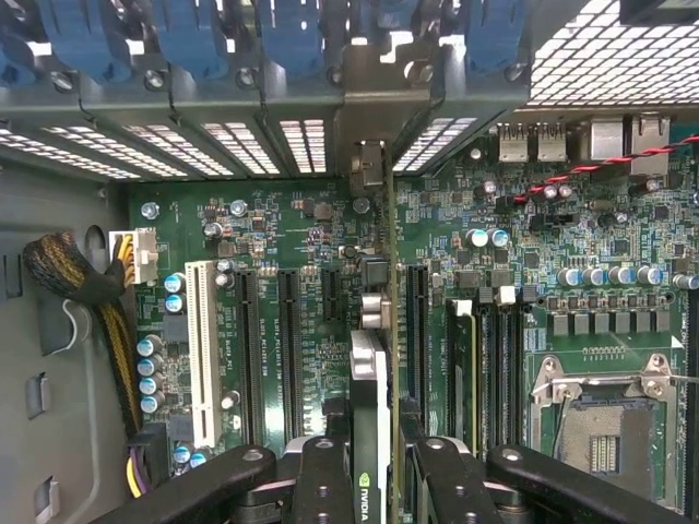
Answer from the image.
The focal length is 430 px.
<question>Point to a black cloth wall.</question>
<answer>no black cloth wall visible</answer>
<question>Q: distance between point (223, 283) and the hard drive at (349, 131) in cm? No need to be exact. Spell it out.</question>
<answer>not visible</answer>
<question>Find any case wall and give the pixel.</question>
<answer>(220, 109)</answer>
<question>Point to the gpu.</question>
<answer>(371, 382)</answer>
